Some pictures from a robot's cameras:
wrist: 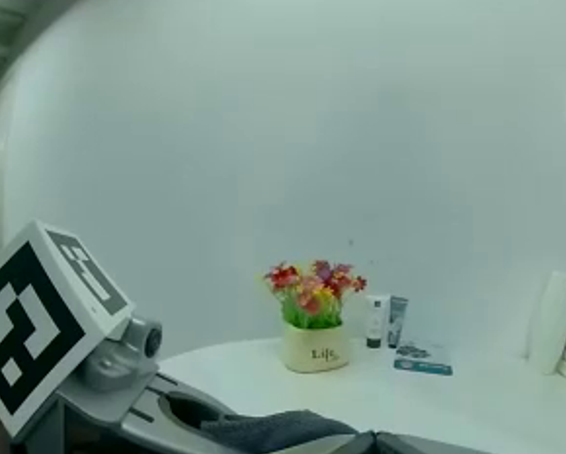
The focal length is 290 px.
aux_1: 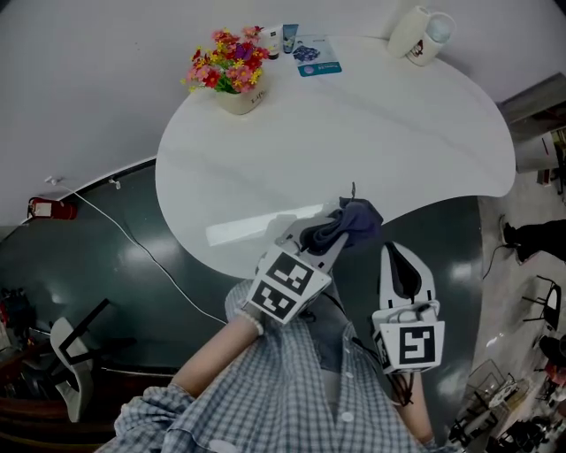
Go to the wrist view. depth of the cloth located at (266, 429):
14.7 centimetres
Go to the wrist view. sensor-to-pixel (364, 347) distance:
57.0 centimetres
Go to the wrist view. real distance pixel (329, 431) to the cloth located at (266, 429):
3.6 centimetres
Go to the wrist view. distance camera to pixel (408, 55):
61.0 centimetres
